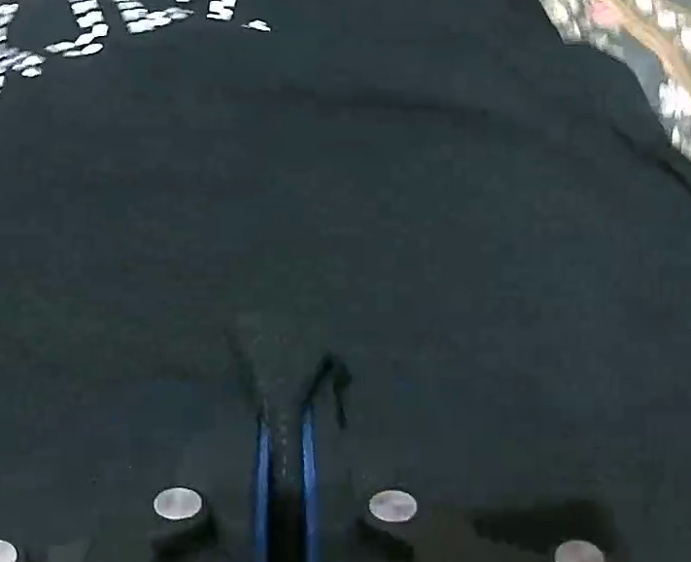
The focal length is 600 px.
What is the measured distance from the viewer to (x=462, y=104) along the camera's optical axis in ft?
0.664

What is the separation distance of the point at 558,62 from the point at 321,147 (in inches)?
5.09

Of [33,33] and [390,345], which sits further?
[33,33]

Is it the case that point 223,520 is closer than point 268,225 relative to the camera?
Yes

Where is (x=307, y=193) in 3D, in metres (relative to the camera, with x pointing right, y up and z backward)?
(-0.011, 0.025, -0.168)

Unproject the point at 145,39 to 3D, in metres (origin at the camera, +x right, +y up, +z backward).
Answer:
(-0.069, 0.084, -0.188)

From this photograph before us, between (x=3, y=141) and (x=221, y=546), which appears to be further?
(x=3, y=141)

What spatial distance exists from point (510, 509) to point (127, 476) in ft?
0.292

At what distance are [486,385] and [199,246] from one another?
83mm

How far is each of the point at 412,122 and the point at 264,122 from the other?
0.048 metres

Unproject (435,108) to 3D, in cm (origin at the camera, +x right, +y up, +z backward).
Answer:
(3.2, 5.9, -19.8)

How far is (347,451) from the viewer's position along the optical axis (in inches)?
3.77

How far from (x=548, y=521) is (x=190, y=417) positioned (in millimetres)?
90

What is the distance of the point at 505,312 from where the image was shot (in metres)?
0.159

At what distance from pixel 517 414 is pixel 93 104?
15.4 cm

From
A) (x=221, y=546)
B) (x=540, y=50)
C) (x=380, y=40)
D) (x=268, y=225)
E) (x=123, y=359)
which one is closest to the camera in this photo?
(x=221, y=546)

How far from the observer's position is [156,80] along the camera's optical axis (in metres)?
0.179

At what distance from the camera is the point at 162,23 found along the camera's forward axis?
0.193 meters

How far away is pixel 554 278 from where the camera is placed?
0.547 feet

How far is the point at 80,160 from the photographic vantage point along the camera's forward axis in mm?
162

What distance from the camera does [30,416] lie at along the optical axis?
126mm

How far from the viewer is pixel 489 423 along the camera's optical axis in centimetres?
14.3

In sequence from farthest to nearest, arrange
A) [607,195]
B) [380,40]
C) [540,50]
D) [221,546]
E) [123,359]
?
[540,50], [380,40], [607,195], [123,359], [221,546]
